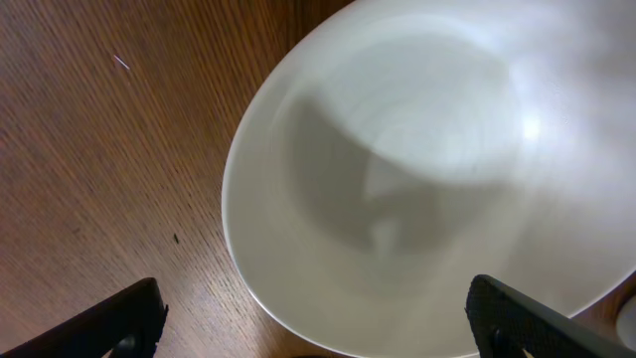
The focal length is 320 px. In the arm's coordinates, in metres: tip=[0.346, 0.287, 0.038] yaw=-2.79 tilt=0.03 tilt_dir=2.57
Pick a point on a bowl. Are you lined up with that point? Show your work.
Bowl: pixel (431, 167)
Going straight down, the gripper lands at: (315, 206)
Gap right in the picture ~ 0.047 m
Gap up in the picture ~ 0.019 m
Picture right, in the arm's axes = (cos(yaw), sin(yaw)) = (cos(-2.79), sin(-2.79)) = (-0.939, -0.344)
Picture up, in the arm's axes = (-sin(yaw), cos(yaw)) = (0.344, -0.939)
Move = gap right * picture right + gap up * picture up = 0.047 * (-0.939, -0.344) + 0.019 * (0.344, -0.939) = (-0.038, -0.034) m
Target = tip + move = (0.346, 0.287) + (-0.038, -0.034) = (0.308, 0.253) m
Distance to move = sqrt((-0.038)**2 + (-0.034)**2) = 0.051 m
Lined up (within 0.02 m)? 0.051 >= 0.02, so no
